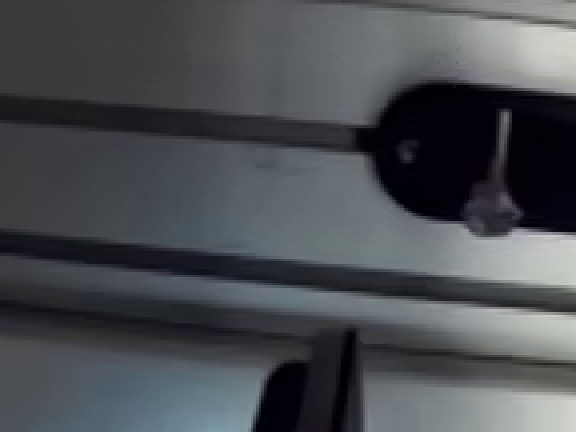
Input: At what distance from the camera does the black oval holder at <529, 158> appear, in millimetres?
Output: 324 mm
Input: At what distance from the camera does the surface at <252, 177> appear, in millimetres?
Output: 350 mm
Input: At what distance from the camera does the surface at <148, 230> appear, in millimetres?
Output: 360 mm
